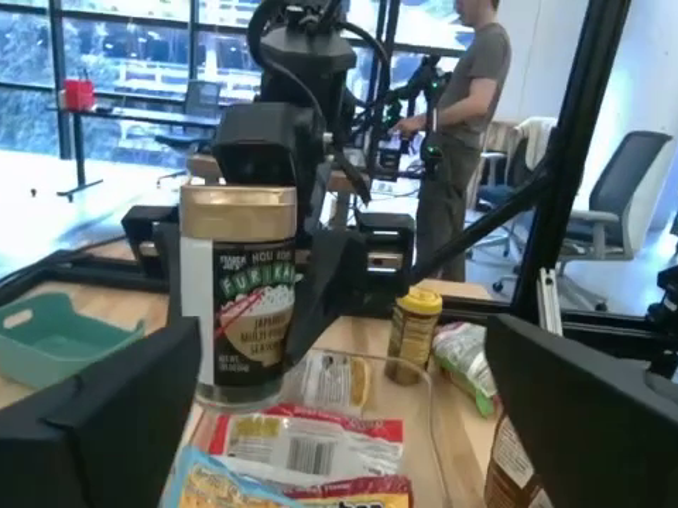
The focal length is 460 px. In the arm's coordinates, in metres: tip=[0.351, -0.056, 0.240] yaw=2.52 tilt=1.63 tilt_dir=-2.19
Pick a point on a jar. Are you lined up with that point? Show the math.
Jar: at (239, 288)
Going straight down, the gripper lands: below the picture
Gap right in the picture ≈ -0.040 m
Gap up in the picture ≈ 0.101 m
Picture right, in the arm's axes = (cos(yaw), sin(yaw)) = (cos(2.52), sin(2.52)) = (-0.813, 0.582)
Picture up, in the arm's axes = (-sin(yaw), cos(yaw)) = (-0.582, -0.813)
Move = gap right × picture right + gap up × picture up = -0.040 × (-0.813, 0.582) + 0.101 × (-0.582, -0.813) = (-0.026, -0.105) m
New position = tip + move = (0.351, -0.056) + (-0.026, -0.105) = (0.325, -0.161) m
Length of the move = √((-0.026)² + (-0.105)²) = 0.108 m
Lined up (within 0.02 m)? 0.108 ≥ 0.02, so no
